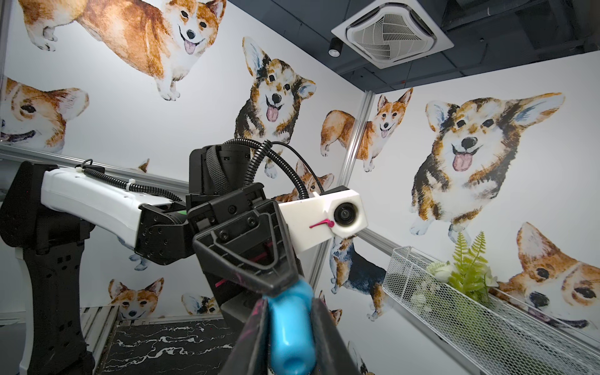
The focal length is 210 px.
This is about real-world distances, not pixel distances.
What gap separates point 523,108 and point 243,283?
2.435ft

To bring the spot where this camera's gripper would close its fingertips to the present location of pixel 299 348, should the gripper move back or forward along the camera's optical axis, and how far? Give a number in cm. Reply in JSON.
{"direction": "back", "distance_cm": 1.8}

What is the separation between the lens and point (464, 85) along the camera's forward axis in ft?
2.03

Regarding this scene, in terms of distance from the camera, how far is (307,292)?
10.0cm

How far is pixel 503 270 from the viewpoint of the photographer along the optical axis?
1.590 feet

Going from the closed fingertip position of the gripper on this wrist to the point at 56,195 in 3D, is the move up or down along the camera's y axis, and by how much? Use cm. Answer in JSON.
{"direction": "up", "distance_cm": 4.4}

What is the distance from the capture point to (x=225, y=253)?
0.453ft

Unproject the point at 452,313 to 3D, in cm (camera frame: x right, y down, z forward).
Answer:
(33.8, 24.1, 43.8)

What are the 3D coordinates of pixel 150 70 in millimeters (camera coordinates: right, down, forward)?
(-392, -311, 583)

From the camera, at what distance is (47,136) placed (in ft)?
1.72

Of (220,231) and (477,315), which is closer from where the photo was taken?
(220,231)

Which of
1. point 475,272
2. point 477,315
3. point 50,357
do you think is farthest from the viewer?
point 475,272

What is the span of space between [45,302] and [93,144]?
1.301ft

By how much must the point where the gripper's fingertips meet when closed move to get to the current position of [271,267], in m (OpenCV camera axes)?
(-0.011, -0.013, 0.014)

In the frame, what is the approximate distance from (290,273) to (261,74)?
2.412 ft

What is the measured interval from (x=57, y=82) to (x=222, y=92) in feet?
1.28

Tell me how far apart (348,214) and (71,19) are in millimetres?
767

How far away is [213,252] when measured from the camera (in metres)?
0.14

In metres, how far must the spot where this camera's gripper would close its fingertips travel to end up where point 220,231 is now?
0.08

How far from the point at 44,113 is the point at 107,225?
0.50 meters

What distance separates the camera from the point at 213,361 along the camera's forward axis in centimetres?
59.8

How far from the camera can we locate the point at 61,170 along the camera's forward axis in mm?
293

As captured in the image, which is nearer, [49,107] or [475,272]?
[475,272]

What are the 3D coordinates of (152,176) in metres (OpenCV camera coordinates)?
(-0.418, -0.038, 0.631)

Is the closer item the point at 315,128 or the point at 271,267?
the point at 271,267

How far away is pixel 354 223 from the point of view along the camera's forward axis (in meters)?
0.19

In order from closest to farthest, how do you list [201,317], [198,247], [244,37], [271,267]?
1. [271,267]
2. [198,247]
3. [244,37]
4. [201,317]
